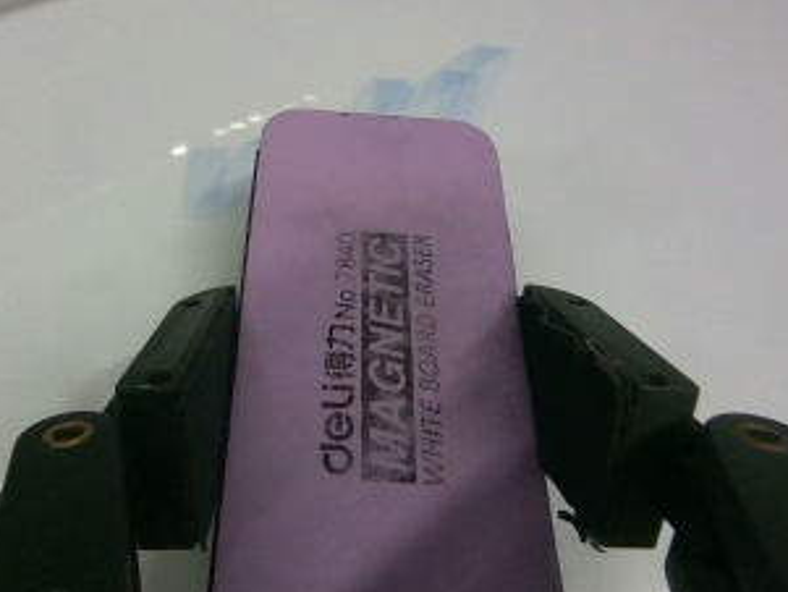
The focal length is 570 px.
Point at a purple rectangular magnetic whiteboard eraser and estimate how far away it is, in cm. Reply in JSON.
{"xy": [383, 530], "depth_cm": 7.6}
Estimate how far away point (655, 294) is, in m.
0.14
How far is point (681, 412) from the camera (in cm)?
6.7
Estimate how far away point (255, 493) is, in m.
0.08
